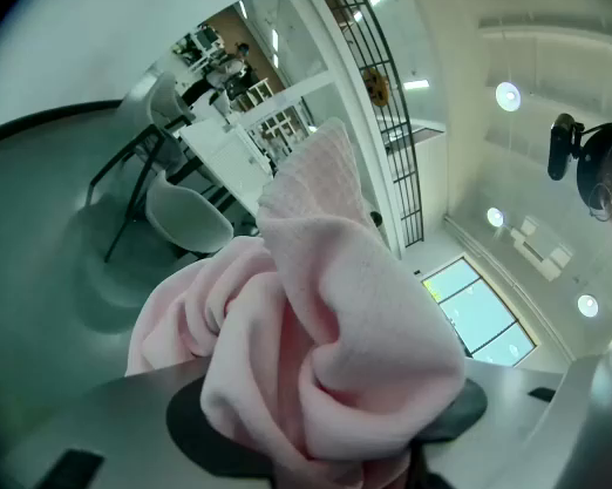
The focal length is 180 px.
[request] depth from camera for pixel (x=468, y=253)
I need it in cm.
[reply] 419.2 centimeters
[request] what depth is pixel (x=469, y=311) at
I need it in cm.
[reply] 346.4 centimeters
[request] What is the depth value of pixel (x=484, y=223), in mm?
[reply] 4138 millimeters
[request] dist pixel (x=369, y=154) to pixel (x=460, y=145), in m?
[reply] 2.829 meters
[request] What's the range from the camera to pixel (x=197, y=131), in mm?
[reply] 860 millimeters
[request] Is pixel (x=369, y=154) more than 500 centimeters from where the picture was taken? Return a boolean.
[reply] false
